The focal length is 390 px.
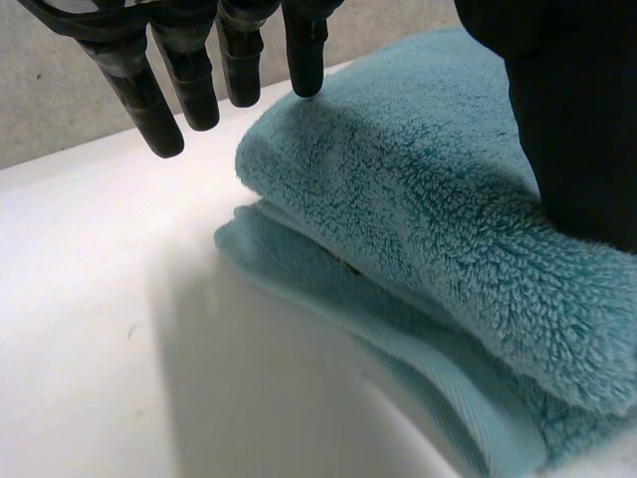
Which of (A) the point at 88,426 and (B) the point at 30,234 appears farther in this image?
(B) the point at 30,234

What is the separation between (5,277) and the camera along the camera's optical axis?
0.345 metres

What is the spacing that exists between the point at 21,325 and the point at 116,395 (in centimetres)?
11.9

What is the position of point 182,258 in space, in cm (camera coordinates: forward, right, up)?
(34.9, -12.2, -1.4)

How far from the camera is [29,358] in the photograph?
0.282 metres

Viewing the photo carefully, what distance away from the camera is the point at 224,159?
468mm

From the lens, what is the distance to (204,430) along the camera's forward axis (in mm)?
234

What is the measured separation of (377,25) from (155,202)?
539mm

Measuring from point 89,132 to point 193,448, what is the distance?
53.3 cm

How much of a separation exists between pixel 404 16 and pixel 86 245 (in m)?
0.672

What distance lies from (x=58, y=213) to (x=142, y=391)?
0.260 metres

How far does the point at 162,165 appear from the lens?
47.7cm

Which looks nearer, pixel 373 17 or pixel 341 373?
pixel 341 373

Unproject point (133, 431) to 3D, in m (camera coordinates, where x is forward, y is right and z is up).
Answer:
(0.237, -0.113, -0.116)

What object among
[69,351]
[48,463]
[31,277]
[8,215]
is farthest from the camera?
[8,215]

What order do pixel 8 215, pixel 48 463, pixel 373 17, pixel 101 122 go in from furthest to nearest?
pixel 373 17
pixel 101 122
pixel 8 215
pixel 48 463

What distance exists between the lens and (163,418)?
24.1 cm

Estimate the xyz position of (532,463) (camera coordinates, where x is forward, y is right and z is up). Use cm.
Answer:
(18.7, 10.3, -10.7)

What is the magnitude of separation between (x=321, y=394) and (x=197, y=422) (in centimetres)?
7.8

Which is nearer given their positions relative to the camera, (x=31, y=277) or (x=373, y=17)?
(x=31, y=277)

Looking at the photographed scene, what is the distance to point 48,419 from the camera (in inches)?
9.73

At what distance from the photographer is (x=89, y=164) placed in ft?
1.619

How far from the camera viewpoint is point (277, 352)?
0.883 ft
